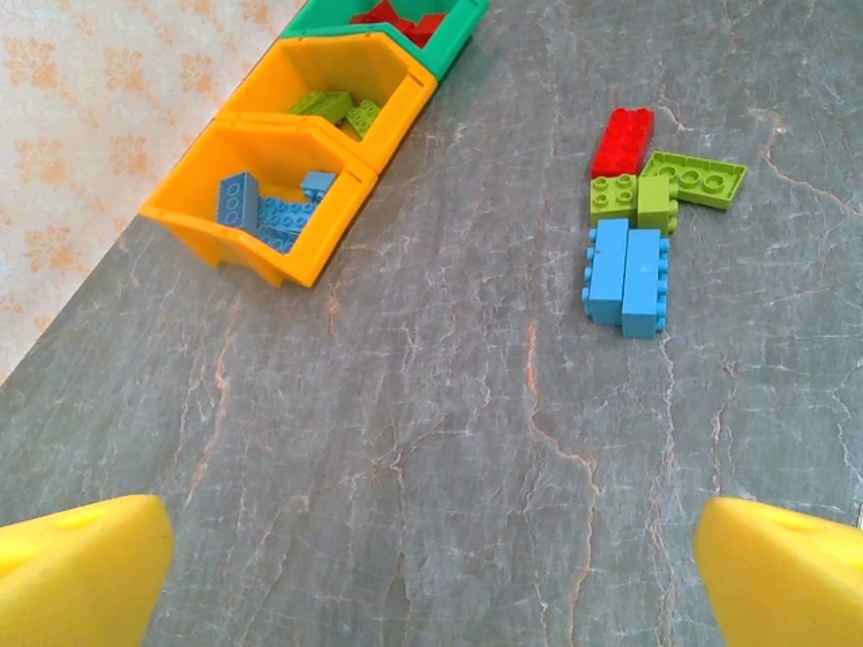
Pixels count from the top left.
Input: Cropping away the half of the image with the blue lego at [645, 283], which half would be kept, right or left?
Output: left
Input: Suppose the red lego at [627, 135] stays put and the gripper edges left from the camera's view. Does the gap between them shrink?
Output: no
Input: If x were measured leftward from the right edge, which of the red lego at [627, 135] and the image centre would have the higher x, the object or the centre?
Output: the centre
